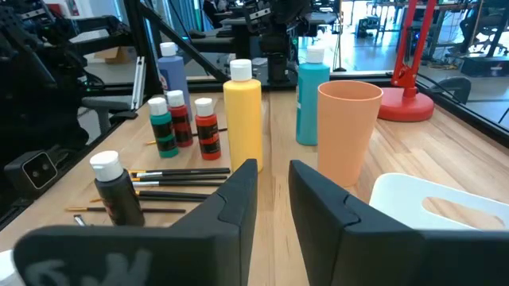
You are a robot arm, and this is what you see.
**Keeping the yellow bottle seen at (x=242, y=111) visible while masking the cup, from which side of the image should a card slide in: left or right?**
right

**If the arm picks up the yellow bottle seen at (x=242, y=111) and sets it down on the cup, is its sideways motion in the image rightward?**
yes

